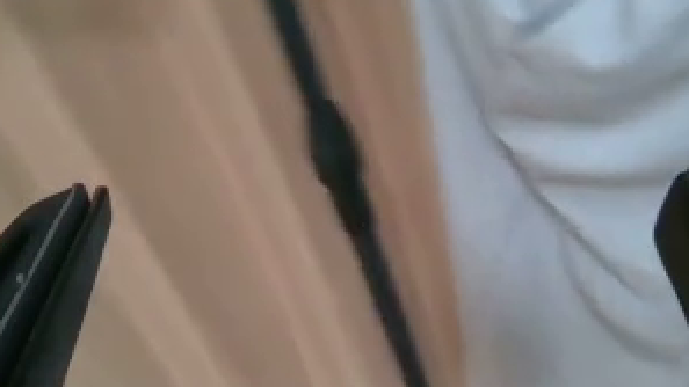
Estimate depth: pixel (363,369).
1016 mm

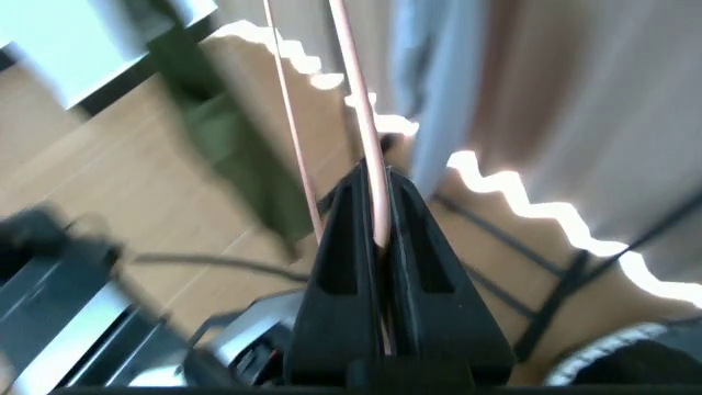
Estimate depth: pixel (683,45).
563 mm

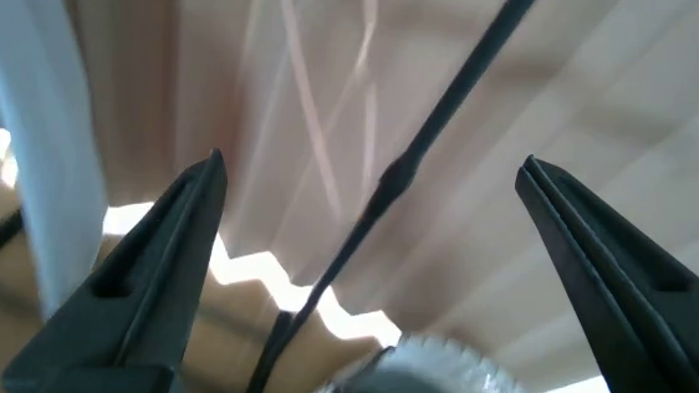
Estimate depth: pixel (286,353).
1026 mm

